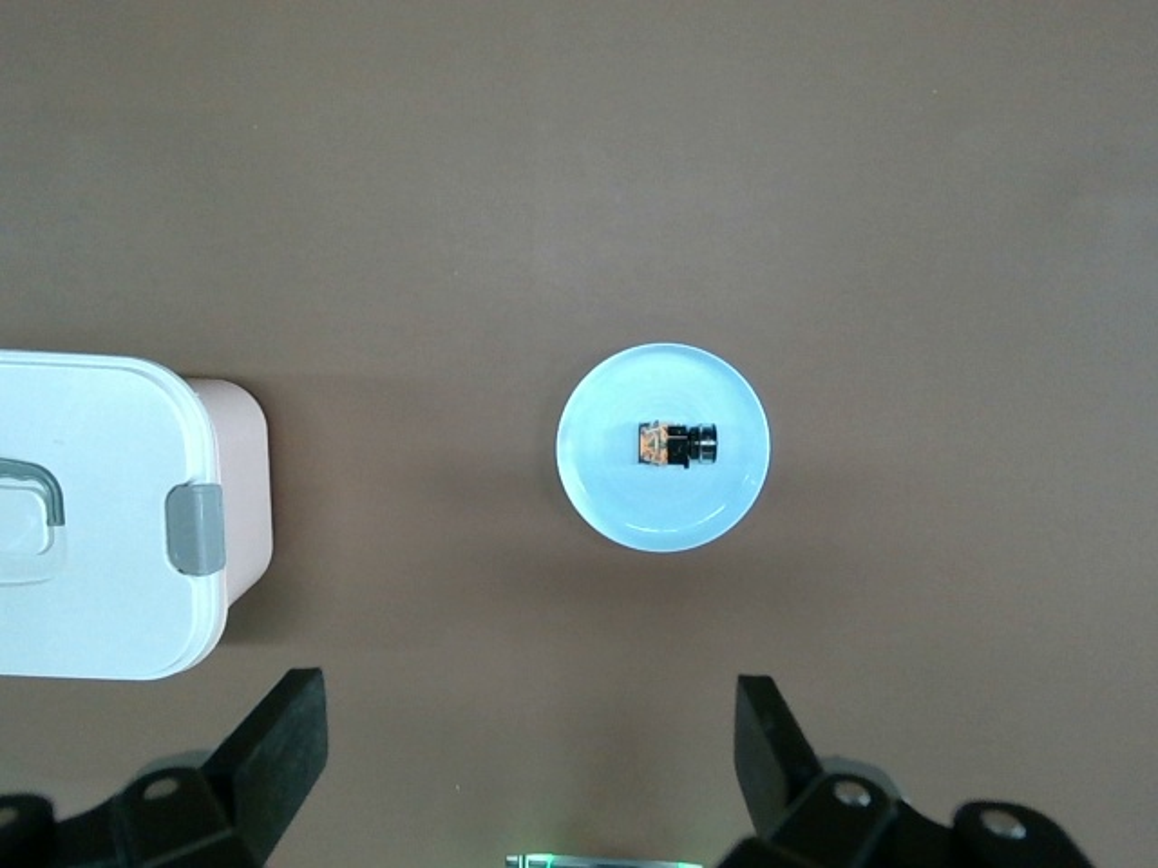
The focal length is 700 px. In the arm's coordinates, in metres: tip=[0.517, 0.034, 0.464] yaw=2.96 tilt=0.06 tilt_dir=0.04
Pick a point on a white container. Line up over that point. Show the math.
White container: at (134, 469)
Where the gripper would land: (596, 436)
Error right in the image ≈ -0.320 m
Error up in the image ≈ -0.002 m
Image right, in the arm's axes = (cos(yaw), sin(yaw)) = (cos(2.96), sin(2.96)) = (-0.984, 0.181)
Image up, in the arm's axes = (-sin(yaw), cos(yaw)) = (-0.181, -0.984)
Move = error right × image right + error up × image up = -0.320 × (-0.984, 0.181) + (-0.002) × (-0.181, -0.984) = (0.315, -0.056) m
New position = tip + move = (0.517, 0.034) + (0.315, -0.056) = (0.832, -0.022) m
Length of the move = √(0.315² + (-0.056)²) = 0.320 m
Lined up before moving (within 0.02 m)? 0.320 ≥ 0.02, so no
